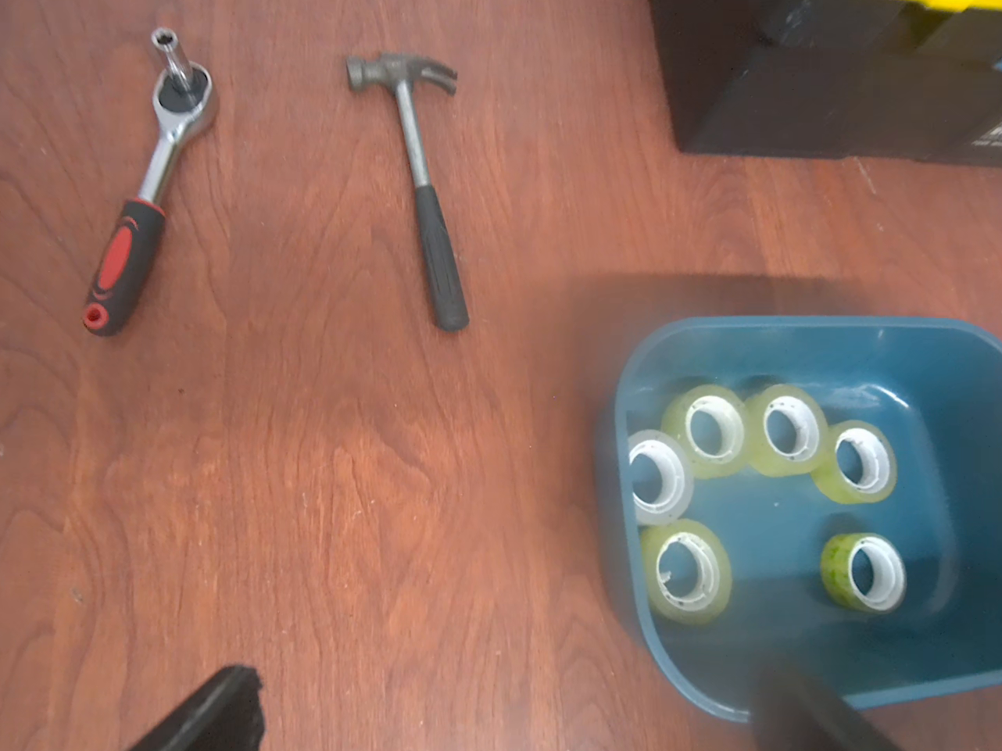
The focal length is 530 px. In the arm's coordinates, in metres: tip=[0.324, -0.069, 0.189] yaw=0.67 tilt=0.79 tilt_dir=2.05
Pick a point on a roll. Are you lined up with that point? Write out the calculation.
Roll: pixel (703, 602)
Going straight down, the gripper lands at: (446, 597)
Offset right in the picture: about 0.133 m
Offset up in the picture: about -0.005 m
Picture right, in the arm's axes = (cos(yaw), sin(yaw)) = (cos(0.67), sin(0.67)) = (0.784, 0.621)
Picture up, in the arm's axes = (-sin(yaw), cos(yaw)) = (-0.621, 0.784)
Move = offset right * picture right + offset up * picture up = 0.133 * (0.784, 0.621) + (-0.005) * (-0.621, 0.784) = (0.107, 0.079) m
New position = tip + move = (0.324, -0.069) + (0.107, 0.079) = (0.431, 0.010) m
Distance to move = sqrt(0.107^2 + 0.079^2) = 0.133 m
Lined up (within 0.02 m)? 0.133 >= 0.02, so no
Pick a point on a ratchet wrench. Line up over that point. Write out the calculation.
Ratchet wrench: pixel (187, 91)
Going straight down, the gripper lands at: (446, 597)
Offset right in the picture: about -0.152 m
Offset up in the picture: about 0.251 m
Picture right, in the arm's axes = (cos(yaw), sin(yaw)) = (cos(0.67), sin(0.67)) = (0.784, 0.621)
Picture up, in the arm's axes = (-sin(yaw), cos(yaw)) = (-0.621, 0.784)
Move = offset right * picture right + offset up * picture up = -0.152 * (0.784, 0.621) + 0.251 * (-0.621, 0.784) = (-0.275, 0.102) m
New position = tip + move = (0.324, -0.069) + (-0.275, 0.102) = (0.049, 0.033) m
Distance to move = sqrt((-0.275)^2 + 0.102^2) = 0.293 m
Lined up before moving (within 0.02 m)? 0.293 >= 0.02, so no
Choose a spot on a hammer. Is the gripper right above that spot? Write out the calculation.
Hammer: pixel (395, 71)
Going straight down, the gripper lands at: (446, 597)
Offset right in the picture: about -0.041 m
Offset up in the picture: about 0.283 m
Picture right, in the arm's axes = (cos(yaw), sin(yaw)) = (cos(0.67), sin(0.67)) = (0.784, 0.621)
Picture up, in the arm's axes = (-sin(yaw), cos(yaw)) = (-0.621, 0.784)
Move = offset right * picture right + offset up * picture up = -0.041 * (0.784, 0.621) + 0.283 * (-0.621, 0.784) = (-0.208, 0.196) m
New position = tip + move = (0.324, -0.069) + (-0.208, 0.196) = (0.116, 0.127) m
Distance to move = sqrt((-0.208)^2 + 0.196^2) = 0.286 m
Lined up (within 0.02 m)? 0.286 >= 0.02, so no
